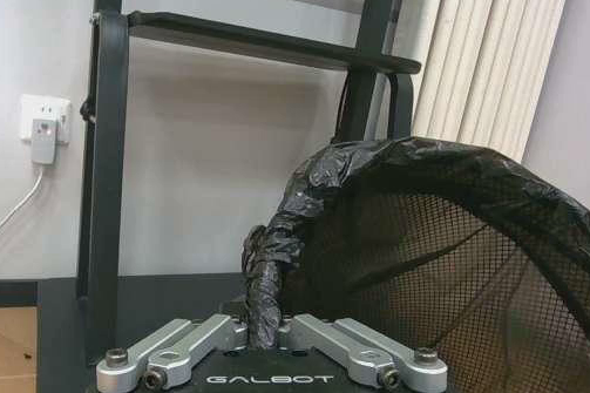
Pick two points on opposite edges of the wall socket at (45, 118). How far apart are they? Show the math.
True size: about 8.8 cm
Opposite edges: (21, 117), (70, 120)
Size in pixels = sqrt((70 - 21)^2 + (120 - 117)^2) = 49 px
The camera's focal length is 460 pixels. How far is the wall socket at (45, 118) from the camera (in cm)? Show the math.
Distance = focal length * true size / size in pixels = 460 * 8.8 / 49 = 82.6 cm
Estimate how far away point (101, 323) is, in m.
0.675
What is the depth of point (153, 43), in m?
0.905
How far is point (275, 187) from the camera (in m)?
1.085
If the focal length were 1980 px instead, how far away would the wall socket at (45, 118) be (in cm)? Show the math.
Distance = focal length * true size / size in pixels = 1980 * 8.8 / 49 = 355.6 cm
